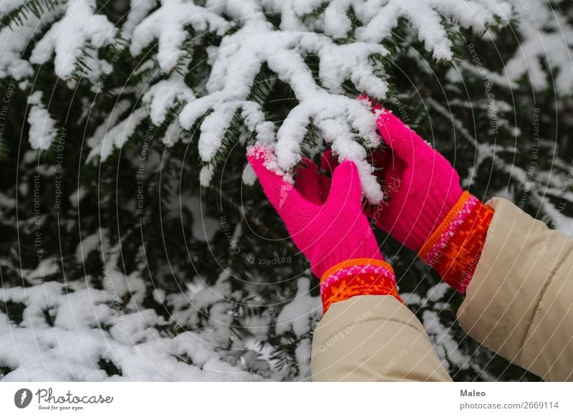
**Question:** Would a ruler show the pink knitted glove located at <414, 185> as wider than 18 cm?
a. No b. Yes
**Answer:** a

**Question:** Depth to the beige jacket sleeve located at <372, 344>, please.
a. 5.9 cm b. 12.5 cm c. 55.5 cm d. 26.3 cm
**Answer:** c

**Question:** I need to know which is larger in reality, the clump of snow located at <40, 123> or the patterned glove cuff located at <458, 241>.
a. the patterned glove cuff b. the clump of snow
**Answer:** a

